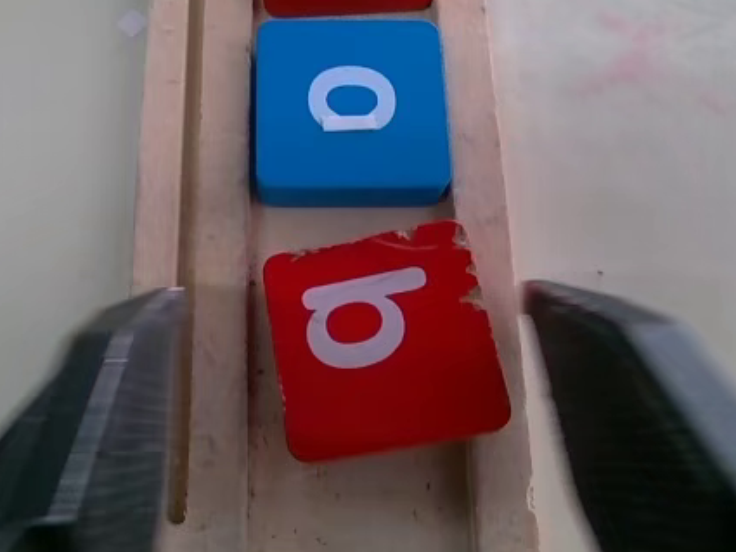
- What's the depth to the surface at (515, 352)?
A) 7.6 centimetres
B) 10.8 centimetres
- B)
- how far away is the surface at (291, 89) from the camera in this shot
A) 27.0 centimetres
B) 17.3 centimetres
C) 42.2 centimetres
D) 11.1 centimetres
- D)
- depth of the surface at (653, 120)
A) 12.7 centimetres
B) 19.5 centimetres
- A)
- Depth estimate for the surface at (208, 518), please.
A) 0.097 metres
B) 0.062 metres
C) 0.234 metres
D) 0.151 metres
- A)
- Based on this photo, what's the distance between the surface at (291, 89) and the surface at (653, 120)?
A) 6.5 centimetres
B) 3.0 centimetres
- A)
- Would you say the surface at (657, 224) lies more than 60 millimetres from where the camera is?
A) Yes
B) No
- A)
